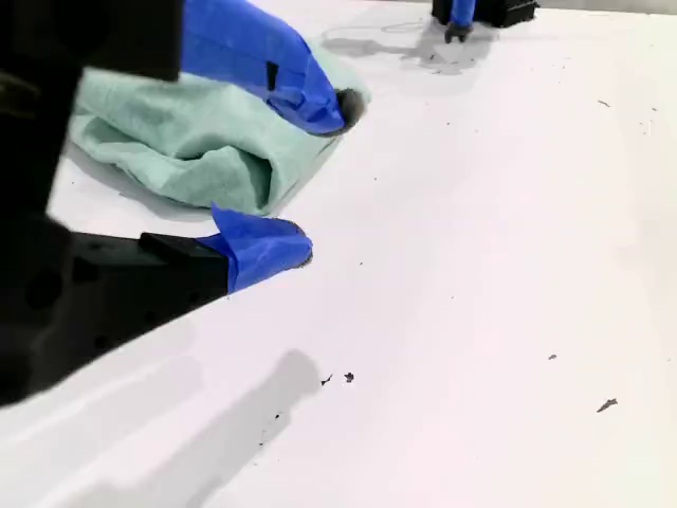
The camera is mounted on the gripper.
Query: between pixel (616, 139) and pixel (569, 396) which is further from camera
Tell me briefly.
Result: Looks like pixel (616, 139).
Query: In this picture, how far from the camera is pixel (502, 339)? (in centimeters) Tell me briefly.
Result: I'd estimate 11.9 centimeters.
Query: How far does pixel (496, 166) lie from the point of view of this shot? (in centimeters) Tell me briefly.
Result: Maybe 17.5 centimeters.
Query: i need the depth for pixel (337, 213)
(in centimeters) Tell me briefly.
Result: It's roughly 15.3 centimeters from the lens.
Query: Which is further into the scene, pixel (582, 88) or pixel (298, 303)? Tell me briefly.
Result: It would be pixel (582, 88).
Query: What is the Euclidean distance between pixel (298, 303) and pixel (496, 166)? (in centimeters) Tell me briefly.
Result: About 9.8 centimeters.
